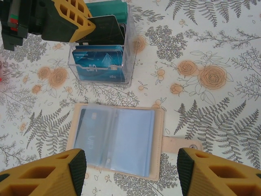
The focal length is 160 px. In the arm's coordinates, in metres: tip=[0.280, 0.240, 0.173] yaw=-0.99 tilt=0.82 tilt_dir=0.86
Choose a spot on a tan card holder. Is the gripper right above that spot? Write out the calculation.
Tan card holder: pixel (116, 139)
Where the gripper would land: (162, 153)
Gap right in the image ≈ -0.069 m
Gap up in the image ≈ 0.022 m
Image right, in the arm's axes = (cos(yaw), sin(yaw)) = (cos(-0.99), sin(-0.99)) = (0.549, -0.836)
Image up, in the arm's axes = (-sin(yaw), cos(yaw)) = (0.836, 0.549)
Move = gap right × image right + gap up × image up = -0.069 × (0.549, -0.836) + 0.022 × (0.836, 0.549) = (-0.019, 0.070) m
New position = tip + move = (0.280, 0.240) + (-0.019, 0.070) = (0.261, 0.310) m
Distance to move = √((-0.019)² + 0.070²) = 0.073 m
Lined up (within 0.02 m)? 0.073 ≥ 0.02, so no
